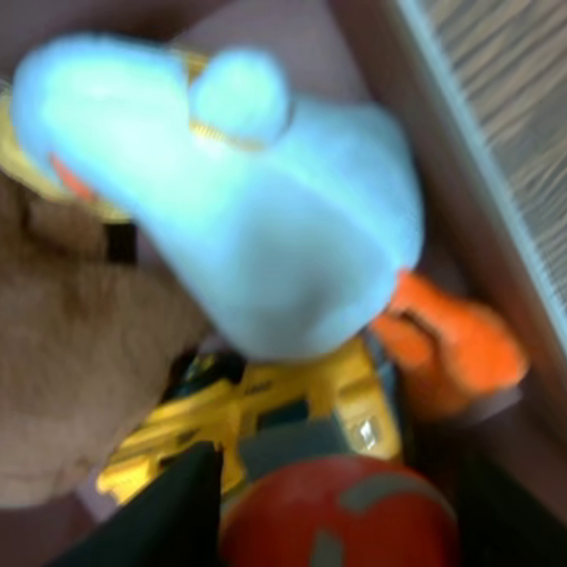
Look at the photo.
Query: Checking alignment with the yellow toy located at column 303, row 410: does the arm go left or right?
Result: left
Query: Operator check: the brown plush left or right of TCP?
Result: left
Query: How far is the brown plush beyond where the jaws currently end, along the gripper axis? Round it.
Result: 4cm
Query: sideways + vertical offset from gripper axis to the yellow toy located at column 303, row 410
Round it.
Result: left by 1cm, down by 3cm
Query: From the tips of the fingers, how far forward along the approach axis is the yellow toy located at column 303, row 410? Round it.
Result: 5cm
